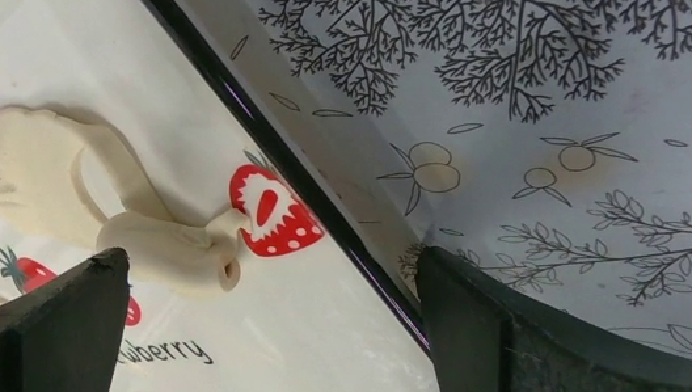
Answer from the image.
Is pixel (623, 64) or is pixel (555, 296) the farther one from the camera? Reply in plain English. -> The farther one is pixel (555, 296).
what depth is pixel (645, 247) at
Reply in plain English. -> Estimated at 5.1 inches.
Which is more close to camera, pixel (452, 218) or pixel (26, 239)? Reply in plain English. -> The closer one is pixel (452, 218).
Pixel (623, 64) is how far from pixel (312, 96)? Reply in plain English. -> I'd say 2.5 inches.
